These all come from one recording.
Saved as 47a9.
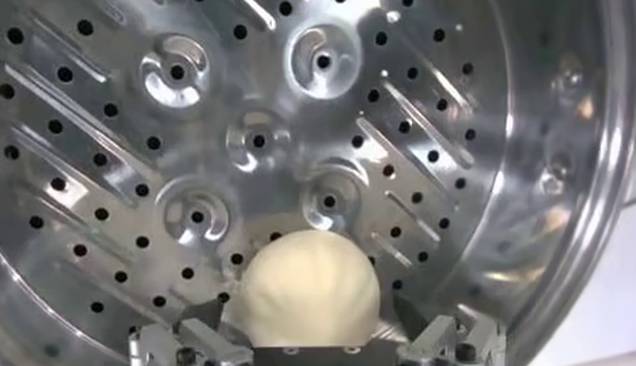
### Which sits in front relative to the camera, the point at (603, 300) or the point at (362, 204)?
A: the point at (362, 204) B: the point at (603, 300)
A

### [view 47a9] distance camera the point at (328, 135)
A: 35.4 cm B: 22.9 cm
B

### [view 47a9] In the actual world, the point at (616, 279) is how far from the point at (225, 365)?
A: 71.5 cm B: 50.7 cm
B

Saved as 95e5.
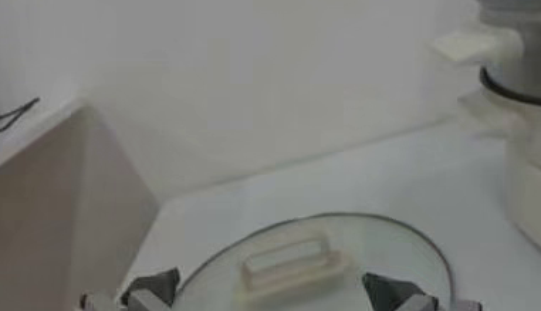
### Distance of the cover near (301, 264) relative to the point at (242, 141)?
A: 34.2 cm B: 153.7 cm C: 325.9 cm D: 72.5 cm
A

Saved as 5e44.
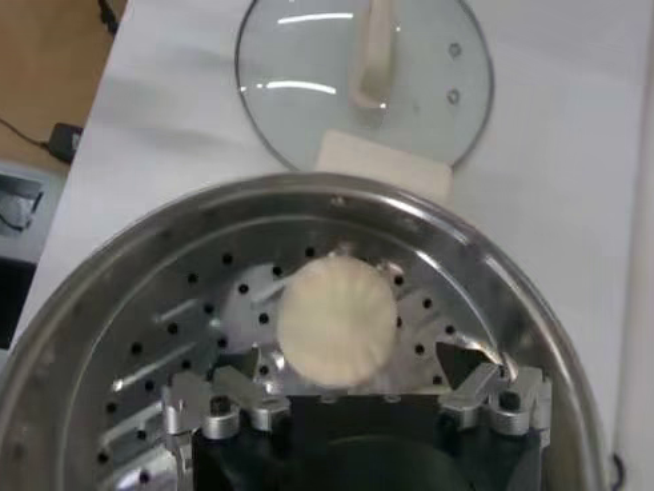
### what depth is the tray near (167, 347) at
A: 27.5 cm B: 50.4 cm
A

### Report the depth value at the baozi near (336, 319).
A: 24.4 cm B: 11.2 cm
A

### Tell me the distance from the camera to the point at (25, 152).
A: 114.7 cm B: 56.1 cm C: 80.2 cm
A

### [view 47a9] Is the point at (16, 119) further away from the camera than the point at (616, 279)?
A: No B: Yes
A

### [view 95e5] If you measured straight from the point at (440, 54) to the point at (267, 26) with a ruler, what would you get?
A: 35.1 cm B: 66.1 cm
A

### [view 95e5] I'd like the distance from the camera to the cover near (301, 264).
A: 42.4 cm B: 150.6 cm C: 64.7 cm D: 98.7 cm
A

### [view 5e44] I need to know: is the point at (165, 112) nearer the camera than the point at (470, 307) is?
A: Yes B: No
B

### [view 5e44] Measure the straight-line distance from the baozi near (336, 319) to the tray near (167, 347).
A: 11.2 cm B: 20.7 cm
A

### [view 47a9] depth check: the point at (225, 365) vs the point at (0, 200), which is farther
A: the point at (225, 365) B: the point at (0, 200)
B

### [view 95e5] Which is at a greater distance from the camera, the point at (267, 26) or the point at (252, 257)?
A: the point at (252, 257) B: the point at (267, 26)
B

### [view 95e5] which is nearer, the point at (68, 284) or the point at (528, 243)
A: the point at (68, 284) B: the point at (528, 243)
B

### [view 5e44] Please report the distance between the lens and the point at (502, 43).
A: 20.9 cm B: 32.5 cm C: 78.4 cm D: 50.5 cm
D

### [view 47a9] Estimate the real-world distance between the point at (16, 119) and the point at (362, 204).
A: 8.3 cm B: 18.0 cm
B

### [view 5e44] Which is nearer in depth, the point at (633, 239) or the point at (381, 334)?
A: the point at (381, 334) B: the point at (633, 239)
A

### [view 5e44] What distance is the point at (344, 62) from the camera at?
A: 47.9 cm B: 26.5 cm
A

